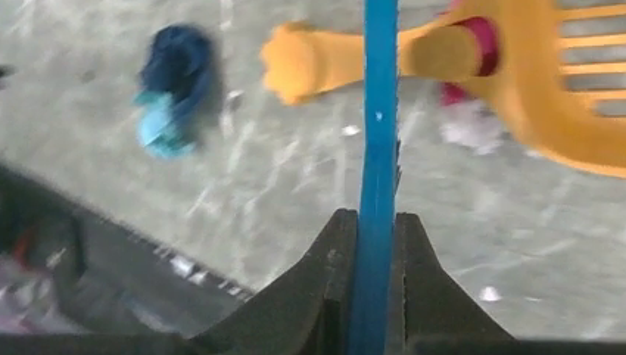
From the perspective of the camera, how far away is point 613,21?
22.5cm

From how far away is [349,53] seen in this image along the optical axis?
0.287 meters

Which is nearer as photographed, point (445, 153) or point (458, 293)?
point (458, 293)

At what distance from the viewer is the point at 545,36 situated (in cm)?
24.0

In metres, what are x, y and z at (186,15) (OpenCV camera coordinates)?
(-0.070, -0.092, 0.368)

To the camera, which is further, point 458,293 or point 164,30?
point 164,30

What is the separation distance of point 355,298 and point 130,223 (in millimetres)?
410

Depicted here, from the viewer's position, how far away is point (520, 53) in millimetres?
233

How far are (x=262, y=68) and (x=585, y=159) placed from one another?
184mm

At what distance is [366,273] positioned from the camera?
0.104 m

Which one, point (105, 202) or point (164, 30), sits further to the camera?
point (105, 202)

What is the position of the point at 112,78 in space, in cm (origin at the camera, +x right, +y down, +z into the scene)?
(-12.8, -6.5, 43.3)

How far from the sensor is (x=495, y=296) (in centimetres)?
30.5

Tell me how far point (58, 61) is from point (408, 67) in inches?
11.76

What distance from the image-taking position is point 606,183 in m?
0.250

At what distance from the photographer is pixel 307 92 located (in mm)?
308

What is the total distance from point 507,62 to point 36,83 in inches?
14.95

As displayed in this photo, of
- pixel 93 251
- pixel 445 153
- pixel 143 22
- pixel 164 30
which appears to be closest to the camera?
pixel 445 153

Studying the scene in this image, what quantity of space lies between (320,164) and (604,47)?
0.534ft

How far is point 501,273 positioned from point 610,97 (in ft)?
0.336

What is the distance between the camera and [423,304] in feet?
0.296

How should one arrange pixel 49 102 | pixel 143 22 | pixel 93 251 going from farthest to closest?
pixel 93 251 → pixel 49 102 → pixel 143 22

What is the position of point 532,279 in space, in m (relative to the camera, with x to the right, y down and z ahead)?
(0.102, 0.047, 0.289)
